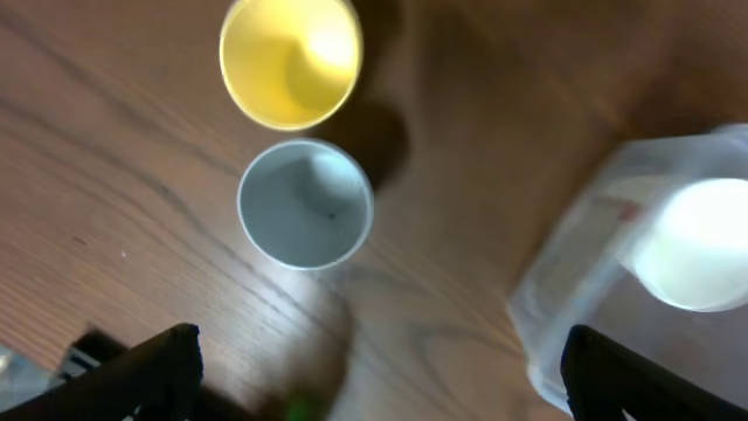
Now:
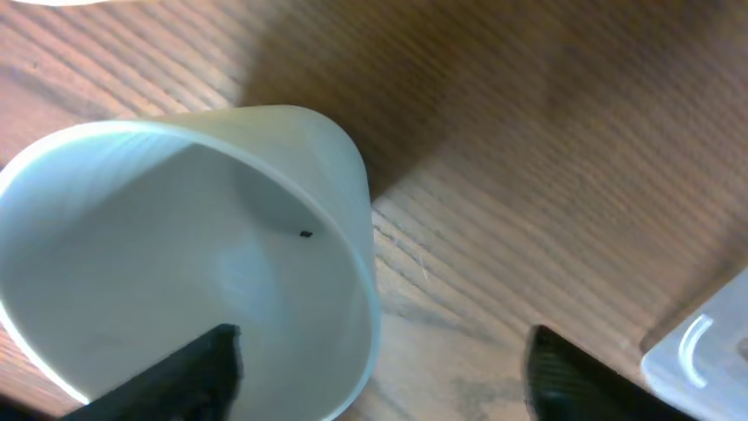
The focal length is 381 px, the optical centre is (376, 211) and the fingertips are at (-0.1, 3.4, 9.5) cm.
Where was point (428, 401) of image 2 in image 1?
[390, 338]
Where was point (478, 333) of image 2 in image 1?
[417, 288]
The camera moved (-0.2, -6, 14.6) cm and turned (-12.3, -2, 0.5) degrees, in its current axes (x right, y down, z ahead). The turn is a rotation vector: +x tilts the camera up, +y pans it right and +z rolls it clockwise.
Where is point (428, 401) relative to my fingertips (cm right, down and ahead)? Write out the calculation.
In image 1: (390, 338)
Lens distortion: small
Without the rotation = (390, 338) rotated by (12.3, 2, -0.5) degrees = (403, 252)
Shift in y = 252 - 401 = -149 px
Pixels from centre = 252 - 211 = 41 px
Depth = (focal length * move down - pixels from centre * move ahead) / shift = (381 * (-6) - 41 * 14.6) / (-149) = (-2286 - 598.6) / (-149) = -2884.6 / (-149) = 19.4 cm
Right of the camera = (x - centre x) * depth / focal length = (428 - 376) * 19.4 / 381 = 2.6 cm
Down from the camera = (y - centre y) * depth / focal length = (401 - 211) * 19.4 / 381 = 9.7 cm
Offset = (right, down, depth) - fingertips = (2.6, 9.7, 19.4) - (-0.1, 3.4, 9.5) = (2.7, 6.3, 9.9) cm
Would the fingertips close on that exact spot? no
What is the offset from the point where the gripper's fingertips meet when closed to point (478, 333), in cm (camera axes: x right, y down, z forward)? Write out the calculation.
In image 1: (417, 288)
Lens distortion: small
Without the rotation = (417, 288) rotated by (12.3, 2, -0.5) degrees = (430, 205)
Shift in y = 205 - 333 = -128 px
Pixels from centre = 205 - 211 = -6 px
Depth = (focal length * move down - pixels from centre * move ahead) / shift = (381 * (-6) - (-6) * 14.6) / (-128) = (-2286 - (-87.6)) / (-128) = -2198.4 / (-128) = 17.2 cm
Right of the camera = (x - centre x) * depth / focal length = (478 - 376) * 17.2 / 381 = 4.6 cm
Down from the camera = (y - centre y) * depth / focal length = (333 - 211) * 17.2 / 381 = 5.5 cm
Offset = (right, down, depth) - fingertips = (4.6, 5.5, 17.2) - (-0.1, 3.4, 9.5) = (4.7, 2.1, 7.7) cm
Would the fingertips close on that exact spot? no
